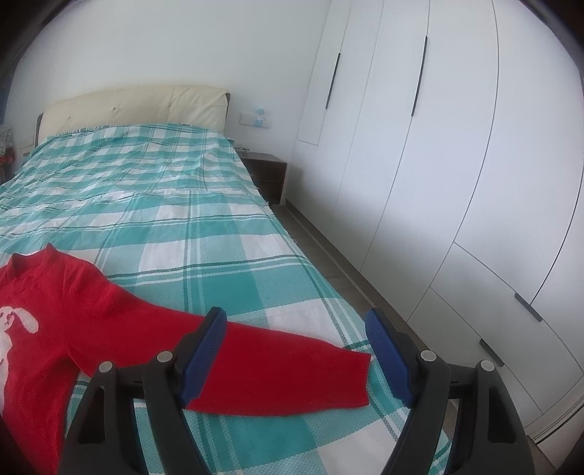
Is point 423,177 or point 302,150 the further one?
point 302,150

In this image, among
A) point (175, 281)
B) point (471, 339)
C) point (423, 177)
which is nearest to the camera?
point (175, 281)

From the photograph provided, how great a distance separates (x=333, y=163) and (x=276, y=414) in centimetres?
140.9

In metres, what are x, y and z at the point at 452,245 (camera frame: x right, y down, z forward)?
(0.586, -0.020, 0.692)

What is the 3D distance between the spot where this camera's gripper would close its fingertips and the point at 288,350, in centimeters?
11.6

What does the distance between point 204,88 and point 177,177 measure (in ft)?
3.318

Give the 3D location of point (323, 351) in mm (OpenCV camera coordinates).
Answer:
(31, 109, 226)

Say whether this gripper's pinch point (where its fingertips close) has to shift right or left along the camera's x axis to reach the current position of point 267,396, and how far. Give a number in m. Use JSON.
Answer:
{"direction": "left", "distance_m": 0.027}

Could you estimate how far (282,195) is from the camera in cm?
201.9

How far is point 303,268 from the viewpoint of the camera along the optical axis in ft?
1.110

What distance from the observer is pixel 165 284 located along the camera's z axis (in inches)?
10.53

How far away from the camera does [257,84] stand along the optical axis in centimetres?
139.2

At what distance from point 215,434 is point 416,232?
94.5 centimetres

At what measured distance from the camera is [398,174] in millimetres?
908

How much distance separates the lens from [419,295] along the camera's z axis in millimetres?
835

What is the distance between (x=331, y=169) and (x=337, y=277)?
68.9cm

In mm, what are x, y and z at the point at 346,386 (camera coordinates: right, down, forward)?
(53, 141, 199)

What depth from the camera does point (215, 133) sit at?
4.048ft

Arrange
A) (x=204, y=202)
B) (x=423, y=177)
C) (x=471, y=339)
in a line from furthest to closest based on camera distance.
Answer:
(x=423, y=177), (x=471, y=339), (x=204, y=202)

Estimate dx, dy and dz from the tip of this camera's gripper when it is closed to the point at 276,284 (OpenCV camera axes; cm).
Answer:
(-2.7, 0.9, 17.3)

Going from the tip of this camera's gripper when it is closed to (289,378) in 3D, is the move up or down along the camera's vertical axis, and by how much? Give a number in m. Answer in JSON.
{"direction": "down", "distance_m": 0.090}

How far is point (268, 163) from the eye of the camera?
1451 millimetres

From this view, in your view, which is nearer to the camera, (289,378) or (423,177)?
(289,378)

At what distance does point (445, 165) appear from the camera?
68.3cm

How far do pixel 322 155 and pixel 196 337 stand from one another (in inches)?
61.52

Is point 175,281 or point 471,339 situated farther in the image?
point 471,339

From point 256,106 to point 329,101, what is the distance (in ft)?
1.924
